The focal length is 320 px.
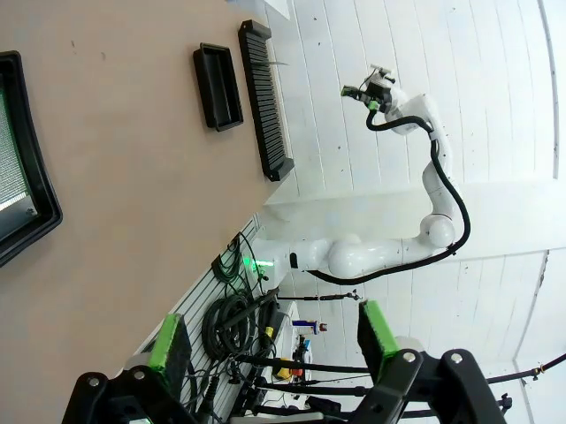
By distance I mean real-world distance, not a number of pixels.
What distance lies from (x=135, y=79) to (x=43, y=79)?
173mm

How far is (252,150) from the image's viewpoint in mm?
871

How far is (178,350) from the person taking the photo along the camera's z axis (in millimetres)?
119

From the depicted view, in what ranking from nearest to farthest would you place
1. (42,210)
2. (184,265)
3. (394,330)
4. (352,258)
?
(42,210) < (184,265) < (352,258) < (394,330)

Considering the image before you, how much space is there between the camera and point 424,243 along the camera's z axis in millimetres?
995

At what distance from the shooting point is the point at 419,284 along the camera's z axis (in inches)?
87.80

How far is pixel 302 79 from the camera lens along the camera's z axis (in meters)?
1.970

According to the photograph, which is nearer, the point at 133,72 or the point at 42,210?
the point at 42,210

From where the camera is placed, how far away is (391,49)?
5.745 ft

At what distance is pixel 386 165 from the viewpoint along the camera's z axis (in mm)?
2004

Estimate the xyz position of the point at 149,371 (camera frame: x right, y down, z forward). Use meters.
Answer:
(-0.046, 0.054, 0.095)

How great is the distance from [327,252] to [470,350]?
2.197 m

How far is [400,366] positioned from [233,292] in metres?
0.965

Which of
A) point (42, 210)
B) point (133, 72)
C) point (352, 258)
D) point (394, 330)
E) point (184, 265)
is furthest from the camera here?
point (394, 330)

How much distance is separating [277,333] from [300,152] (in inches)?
51.27

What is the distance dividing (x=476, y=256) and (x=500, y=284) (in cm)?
39.1

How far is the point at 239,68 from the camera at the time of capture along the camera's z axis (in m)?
0.803

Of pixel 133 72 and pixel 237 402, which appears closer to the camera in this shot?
pixel 133 72

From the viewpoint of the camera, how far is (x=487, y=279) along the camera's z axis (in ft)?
6.736

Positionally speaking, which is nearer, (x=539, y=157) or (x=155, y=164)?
(x=155, y=164)

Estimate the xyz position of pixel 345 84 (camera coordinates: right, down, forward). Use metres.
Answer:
(0.407, -0.849, 1.908)

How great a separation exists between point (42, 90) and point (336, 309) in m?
2.494

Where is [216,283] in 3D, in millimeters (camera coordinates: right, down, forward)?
(-195, 199, 924)
